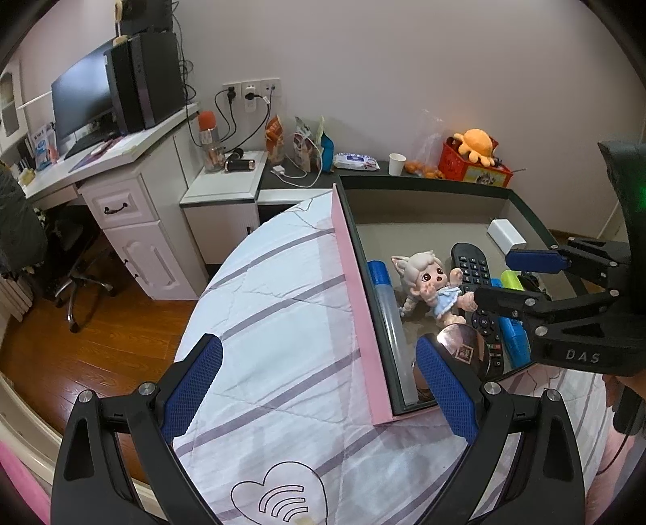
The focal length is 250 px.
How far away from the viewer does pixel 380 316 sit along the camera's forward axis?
151 mm

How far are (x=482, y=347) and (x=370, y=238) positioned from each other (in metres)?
0.171

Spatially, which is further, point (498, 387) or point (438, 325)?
point (438, 325)

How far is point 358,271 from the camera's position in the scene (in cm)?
18.6

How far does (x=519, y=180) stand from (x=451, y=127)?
0.662m

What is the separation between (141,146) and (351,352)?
2.461 feet

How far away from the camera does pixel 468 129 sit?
92.8 centimetres

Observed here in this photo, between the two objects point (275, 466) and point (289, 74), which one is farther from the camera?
point (289, 74)

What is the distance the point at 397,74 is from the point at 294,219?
96.3 cm

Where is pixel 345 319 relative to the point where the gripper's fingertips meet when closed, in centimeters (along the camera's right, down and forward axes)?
(2.4, 1.1, 7.8)

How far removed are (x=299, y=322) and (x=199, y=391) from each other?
0.417 feet

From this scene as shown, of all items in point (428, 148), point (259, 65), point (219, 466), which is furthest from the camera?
point (428, 148)

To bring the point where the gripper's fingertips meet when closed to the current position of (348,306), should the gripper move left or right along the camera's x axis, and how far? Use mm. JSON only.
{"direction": "right", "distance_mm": 28}

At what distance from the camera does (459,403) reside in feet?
0.215

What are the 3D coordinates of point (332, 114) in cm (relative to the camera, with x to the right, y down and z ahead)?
(6.5, -65.5, 93.2)

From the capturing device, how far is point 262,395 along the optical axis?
0.531 ft

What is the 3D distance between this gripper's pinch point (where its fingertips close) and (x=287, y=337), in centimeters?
7.2

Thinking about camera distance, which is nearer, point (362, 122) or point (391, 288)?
point (391, 288)

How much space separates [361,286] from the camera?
0.180 metres

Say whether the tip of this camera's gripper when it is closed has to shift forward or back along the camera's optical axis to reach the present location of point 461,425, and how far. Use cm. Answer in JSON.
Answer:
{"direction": "back", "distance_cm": 7.0}

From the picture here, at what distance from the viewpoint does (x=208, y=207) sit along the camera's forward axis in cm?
83.0

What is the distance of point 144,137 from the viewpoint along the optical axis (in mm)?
542

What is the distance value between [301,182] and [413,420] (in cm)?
90.8

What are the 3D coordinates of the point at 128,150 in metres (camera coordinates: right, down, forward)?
(-0.526, -0.322, 0.487)

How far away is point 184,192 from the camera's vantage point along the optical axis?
2.773ft

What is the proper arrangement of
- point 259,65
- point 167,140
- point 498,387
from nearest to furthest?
point 498,387, point 167,140, point 259,65

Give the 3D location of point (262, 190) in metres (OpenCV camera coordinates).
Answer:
(-0.206, -0.286, 0.901)
